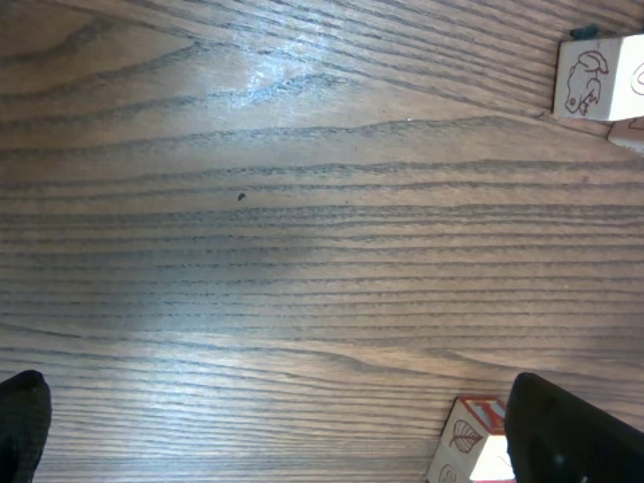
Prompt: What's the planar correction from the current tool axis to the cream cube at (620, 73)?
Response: It's 131 mm to the right and 58 mm up in the gripper's frame.

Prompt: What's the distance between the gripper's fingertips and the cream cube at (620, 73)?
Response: Around 176 mm, I'd say.

